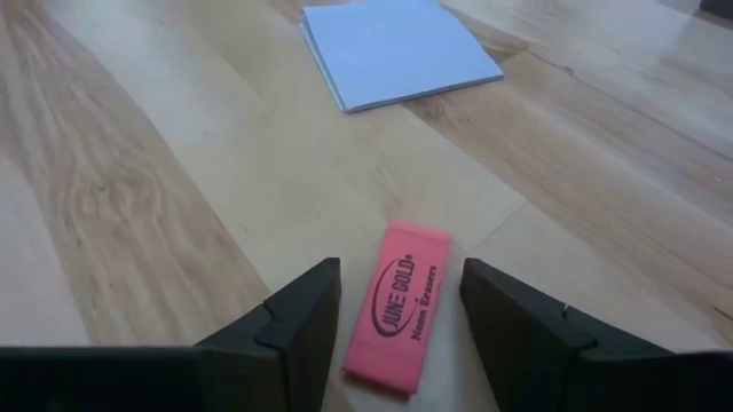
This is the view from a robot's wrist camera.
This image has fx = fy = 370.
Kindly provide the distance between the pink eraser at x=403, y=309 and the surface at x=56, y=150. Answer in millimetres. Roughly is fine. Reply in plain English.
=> approx 135 mm
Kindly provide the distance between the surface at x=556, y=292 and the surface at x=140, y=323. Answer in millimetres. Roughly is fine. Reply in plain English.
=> approx 115 mm
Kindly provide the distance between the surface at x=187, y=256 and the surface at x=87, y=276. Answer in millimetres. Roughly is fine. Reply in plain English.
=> approx 28 mm
